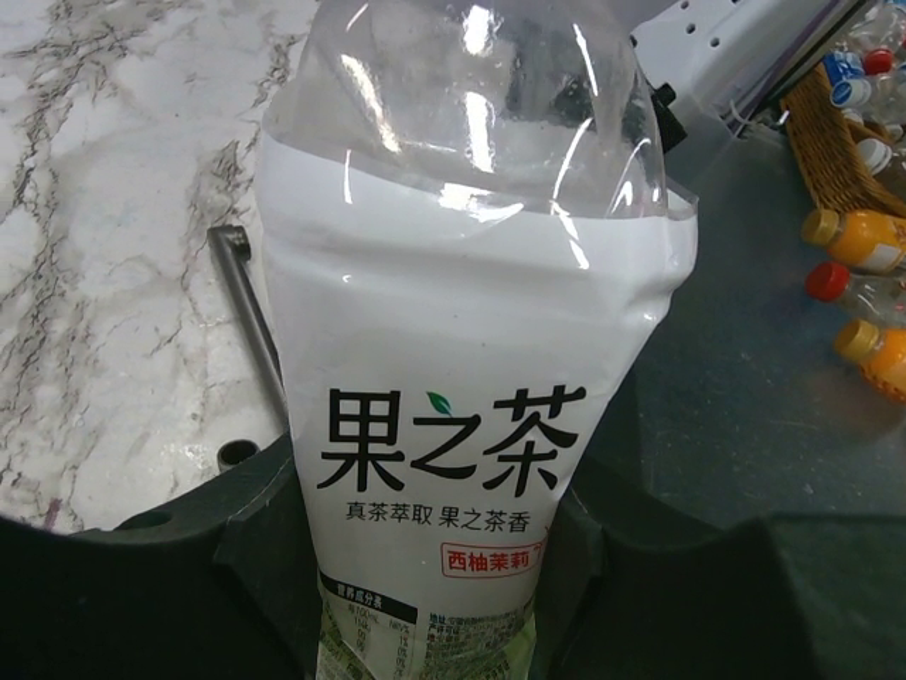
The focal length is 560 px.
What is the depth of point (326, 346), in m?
0.080
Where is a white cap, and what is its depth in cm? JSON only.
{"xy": [875, 152], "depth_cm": 64.2}
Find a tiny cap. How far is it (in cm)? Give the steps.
Location: (826, 284)
Edge pixels: (815, 269), (840, 294)
Size in the image = √((840 - 815)² + (294 - 269)²) = 35 px
True size ≈ 3.7 cm
Distance from the camera = focal length · true size / size in the image = 560 · 3.7 / 35 = 59.2 cm
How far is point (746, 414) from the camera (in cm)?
48.1
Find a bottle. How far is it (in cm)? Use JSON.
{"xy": [867, 240], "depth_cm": 58.9}
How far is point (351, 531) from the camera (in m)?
0.095
